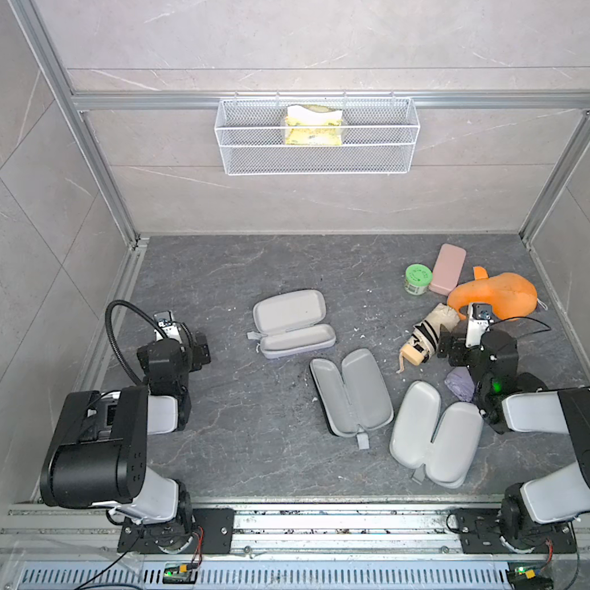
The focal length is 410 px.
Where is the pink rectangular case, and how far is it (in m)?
(450, 264), 1.128 m
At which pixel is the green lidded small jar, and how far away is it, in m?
(418, 277), 1.072 m
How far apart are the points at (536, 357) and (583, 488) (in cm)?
50.8
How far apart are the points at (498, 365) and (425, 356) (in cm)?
24.6
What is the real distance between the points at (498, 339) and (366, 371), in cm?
30.8
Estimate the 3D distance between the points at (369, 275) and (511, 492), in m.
0.60
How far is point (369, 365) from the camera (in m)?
0.94
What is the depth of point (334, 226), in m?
1.26
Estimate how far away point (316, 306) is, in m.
1.04
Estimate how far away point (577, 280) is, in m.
1.09
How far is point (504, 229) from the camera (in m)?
1.26
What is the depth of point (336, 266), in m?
1.16
